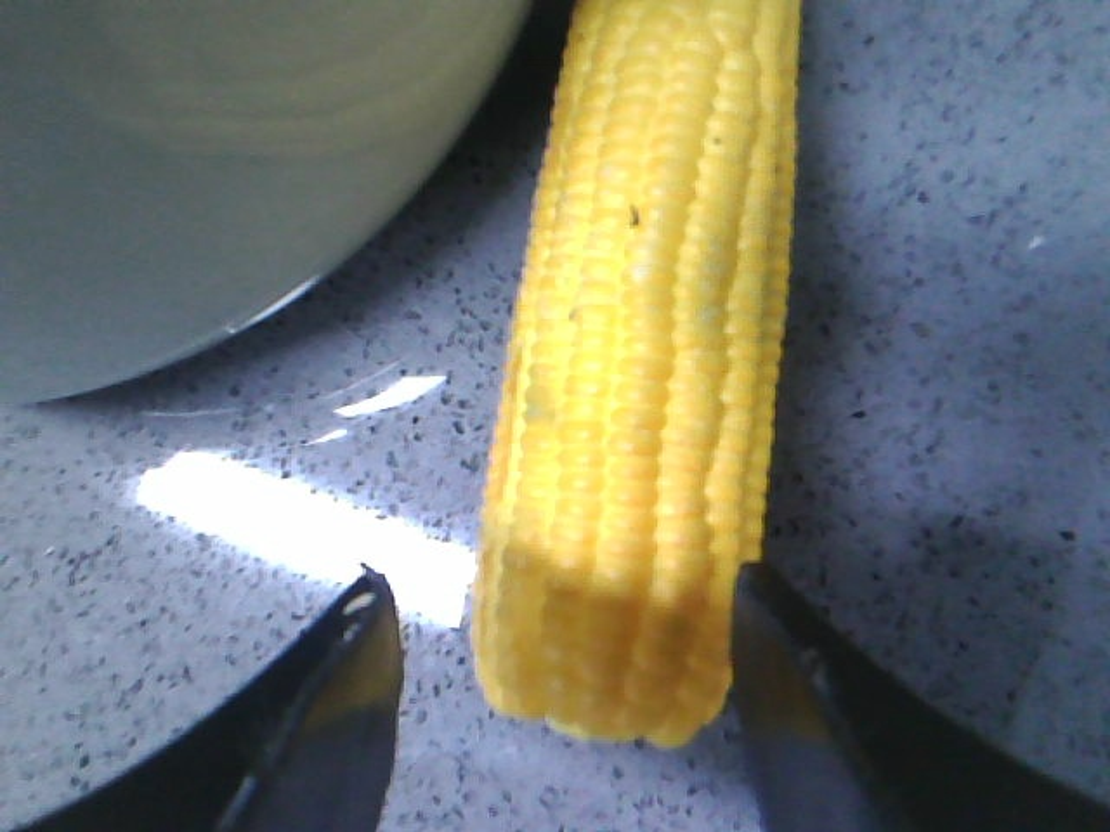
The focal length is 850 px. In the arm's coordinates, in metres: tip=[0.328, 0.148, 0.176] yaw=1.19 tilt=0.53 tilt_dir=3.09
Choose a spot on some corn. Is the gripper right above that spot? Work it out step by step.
Corn: at (630, 455)
Where the gripper would land: (583, 616)
Offset right in the picture ≈ 0.009 m
Offset up in the picture ≈ 0.024 m
Picture right, in the arm's axes = (cos(yaw), sin(yaw)) = (cos(1.19), sin(1.19)) = (0.372, 0.928)
Picture up, in the arm's axes = (-sin(yaw), cos(yaw)) = (-0.928, 0.372)
Move = offset right × picture right + offset up × picture up = 0.009 × (0.372, 0.928) + 0.024 × (-0.928, 0.372) = (-0.019, 0.017) m
Target = tip + move = (0.328, 0.148) + (-0.019, 0.017) = (0.309, 0.165) m
Distance to move = √((-0.019)² + 0.017²) = 0.025 m
Lined up (within 0.02 m)? 0.025 ≥ 0.02, so no
